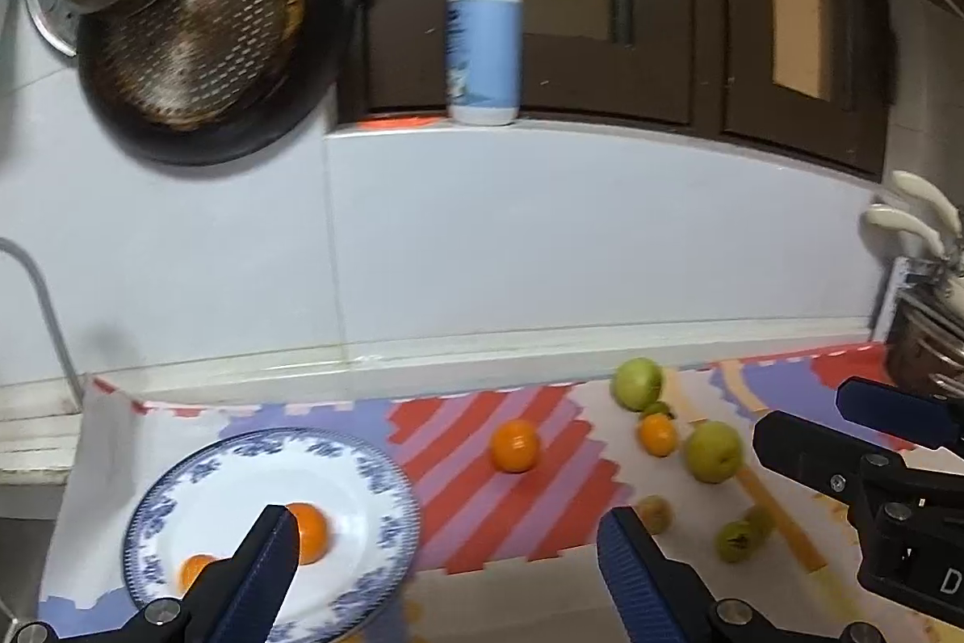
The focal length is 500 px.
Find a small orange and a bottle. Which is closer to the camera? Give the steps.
Small orange: pixel (514, 446), depth ≈ 36.9 cm
Bottle: pixel (483, 18), depth ≈ 31.2 cm
Compare the depths: 31.2 < 36.9
Closer: bottle
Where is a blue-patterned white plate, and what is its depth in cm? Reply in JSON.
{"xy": [204, 504], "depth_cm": 34.3}
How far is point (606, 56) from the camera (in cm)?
39.1
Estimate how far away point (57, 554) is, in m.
0.275
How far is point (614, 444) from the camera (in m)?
0.410
